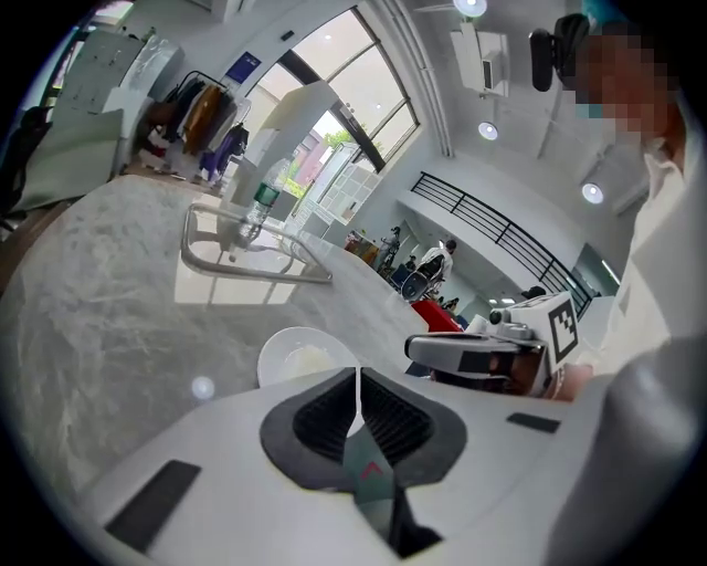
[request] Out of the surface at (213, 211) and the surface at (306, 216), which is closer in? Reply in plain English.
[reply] The closer one is the surface at (213, 211).
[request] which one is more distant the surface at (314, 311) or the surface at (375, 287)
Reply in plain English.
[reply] I think the surface at (375, 287).
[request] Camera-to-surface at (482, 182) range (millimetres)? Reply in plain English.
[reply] About 3767 mm.
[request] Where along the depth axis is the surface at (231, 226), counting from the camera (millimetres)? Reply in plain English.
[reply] It's 337 mm away.
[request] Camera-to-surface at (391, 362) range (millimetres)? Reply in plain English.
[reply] It's about 332 mm away.
